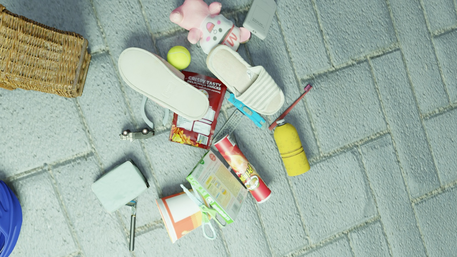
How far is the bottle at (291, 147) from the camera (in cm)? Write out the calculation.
Endpoints: (280, 119), (300, 174)
Real size ≈ 17.2 cm
Apparent size = sqrt((300 - 280)^2 + (174 - 119)^2) = 59 px
Focal length ≈ 330 px
Depth = focal length * real size / apparent size = 330 * 17.2 / 59 = 96.2 cm
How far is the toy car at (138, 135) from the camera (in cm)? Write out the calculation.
Endpoints: (119, 136), (154, 133)
Real size ≈ 9.6 cm
Apparent size = sqrt((154 - 119)^2 + (136 - 133)^2) = 35 px
Depth = focal length * real size / apparent size = 330 * 9.6 / 35 = 90.5 cm
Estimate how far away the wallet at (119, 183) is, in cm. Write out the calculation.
Endpoints: (98, 200), (141, 172)
Real size ≈ 13.7 cm
Apparent size = sqrt((141 - 98)^2 + (200 - 172)^2) = 51 px
Depth = focal length * real size / apparent size = 330 * 13.7 / 51 = 88.6 cm
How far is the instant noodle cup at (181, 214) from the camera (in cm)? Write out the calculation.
Endpoints: (157, 199), (174, 243)
Real size ≈ 12.9 cm
Apparent size = sqrt((174 - 157)^2 + (243 - 199)^2) = 47 px
Depth = focal length * real size / apparent size = 330 * 12.9 / 47 = 90.6 cm
